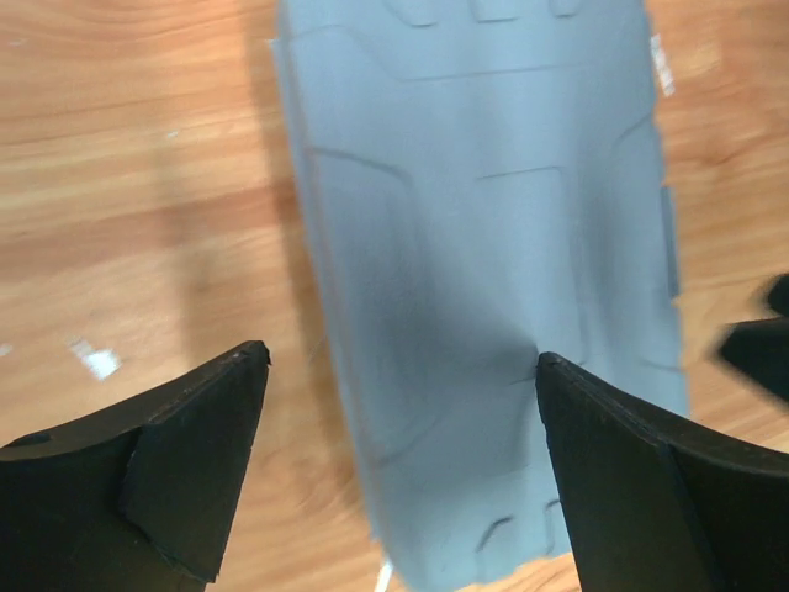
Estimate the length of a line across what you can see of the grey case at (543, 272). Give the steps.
Real span ≈ 11.7 cm
Opposite edges: (323, 300), (675, 256)
Span in pixels = √((675 - 323)² + (300 - 256)²) = 355 px
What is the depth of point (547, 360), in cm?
13.8
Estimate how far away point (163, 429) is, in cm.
8.7
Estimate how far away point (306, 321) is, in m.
0.178
